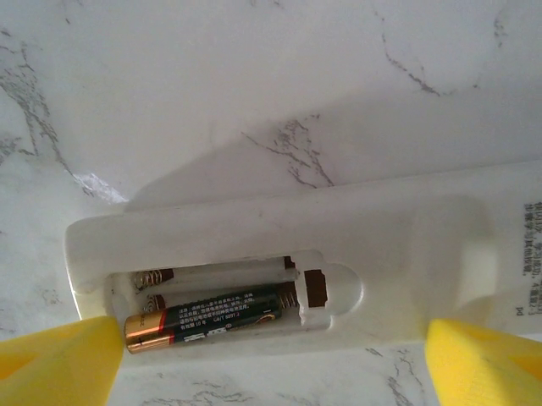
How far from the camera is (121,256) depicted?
0.293ft

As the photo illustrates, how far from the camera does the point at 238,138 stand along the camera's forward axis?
0.329 ft

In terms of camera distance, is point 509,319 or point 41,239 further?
point 41,239

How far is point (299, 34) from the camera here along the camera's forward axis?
9.1 cm

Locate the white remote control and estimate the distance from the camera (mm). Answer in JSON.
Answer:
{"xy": [373, 245], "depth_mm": 86}

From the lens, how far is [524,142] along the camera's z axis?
0.10m

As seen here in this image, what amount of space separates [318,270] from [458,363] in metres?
0.04

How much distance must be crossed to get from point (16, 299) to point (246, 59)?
118 mm

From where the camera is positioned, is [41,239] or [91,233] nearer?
[91,233]

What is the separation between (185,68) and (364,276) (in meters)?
0.08

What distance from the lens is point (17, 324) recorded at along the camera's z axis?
12.4 centimetres

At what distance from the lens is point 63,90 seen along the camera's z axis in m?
0.10

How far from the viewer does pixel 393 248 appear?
86mm

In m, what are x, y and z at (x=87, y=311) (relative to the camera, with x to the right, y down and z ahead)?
(-0.051, 0.029, 0.091)

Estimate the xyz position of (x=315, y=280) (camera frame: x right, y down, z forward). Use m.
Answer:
(0.012, 0.020, 0.090)

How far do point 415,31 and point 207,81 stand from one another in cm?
5.9

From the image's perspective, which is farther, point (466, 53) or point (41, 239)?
point (41, 239)

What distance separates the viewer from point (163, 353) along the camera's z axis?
98mm
